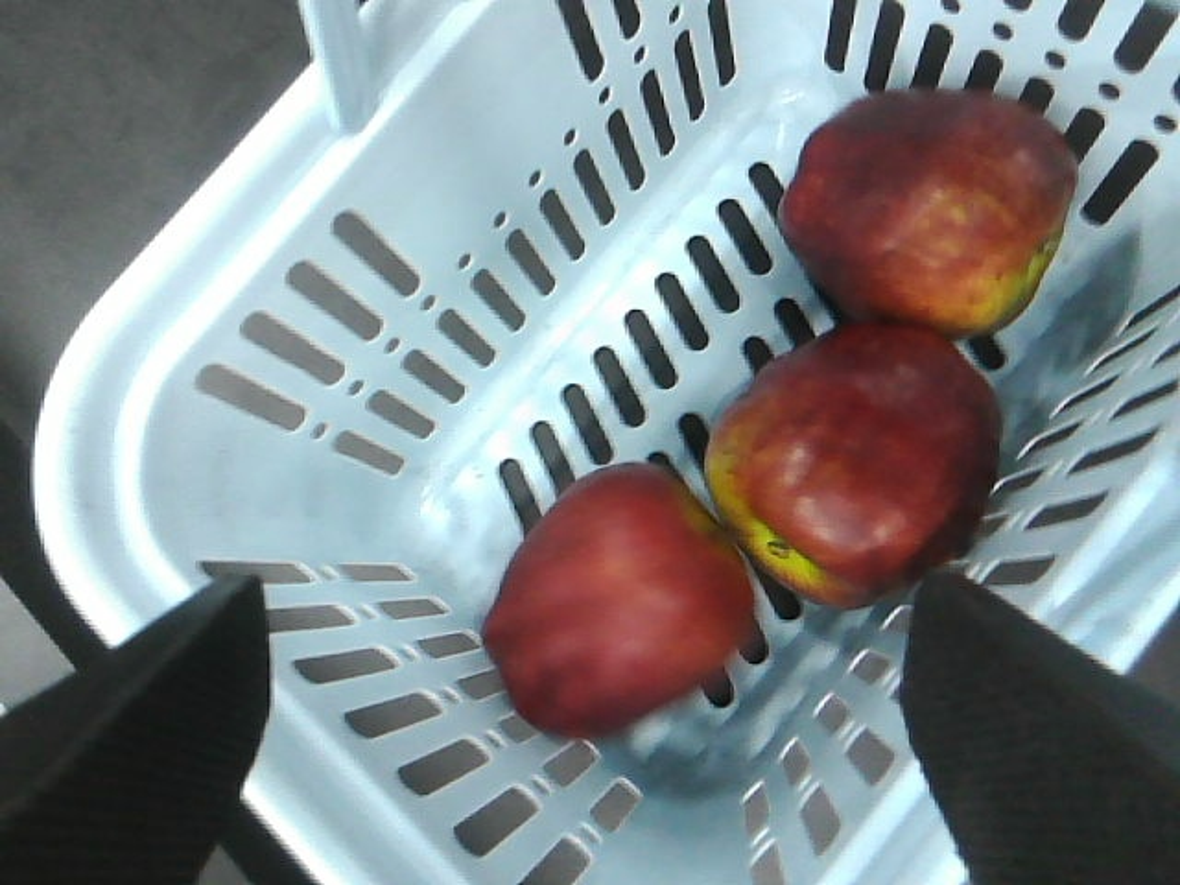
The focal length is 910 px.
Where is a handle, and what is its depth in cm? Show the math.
Position in the image: (345, 45)
Opposite edges: (319, 68), (368, 56)
Span in pixels = √((368 - 319)² + (68 - 56)²) = 50 px
True span ≈ 1.1 cm
Depth = focal length × true span / span in pixels = 910 × 1.1 / 50 = 20.0 cm
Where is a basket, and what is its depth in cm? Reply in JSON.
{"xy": [489, 268], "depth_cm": 28.1}
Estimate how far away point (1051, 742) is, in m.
0.09
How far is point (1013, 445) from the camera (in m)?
0.30
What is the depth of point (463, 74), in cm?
22.0
